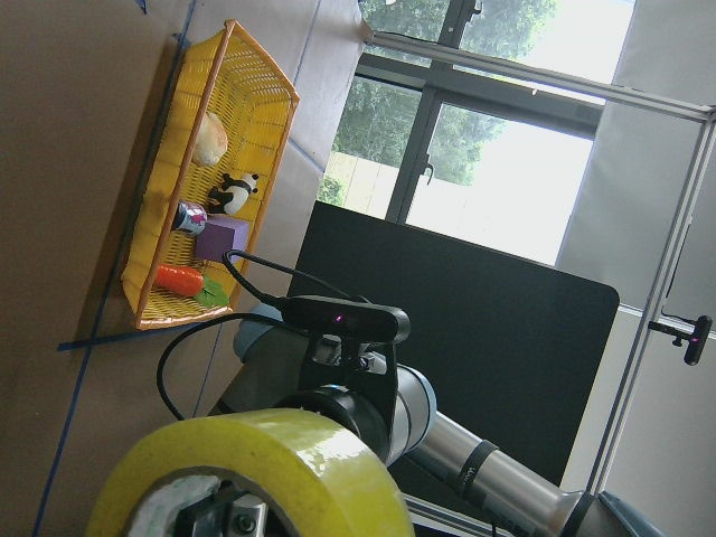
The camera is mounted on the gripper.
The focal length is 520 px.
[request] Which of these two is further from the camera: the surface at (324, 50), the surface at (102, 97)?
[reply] The surface at (324, 50), by depth.
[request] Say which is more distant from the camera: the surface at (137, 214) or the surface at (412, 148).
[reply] That would be the surface at (412, 148).
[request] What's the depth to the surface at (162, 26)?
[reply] Depth: 24.0 in.
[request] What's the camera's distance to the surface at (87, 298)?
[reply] I'd estimate 24.6 in.
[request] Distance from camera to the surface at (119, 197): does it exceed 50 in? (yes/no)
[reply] no
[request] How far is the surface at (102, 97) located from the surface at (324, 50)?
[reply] They're about 28.1 in apart.
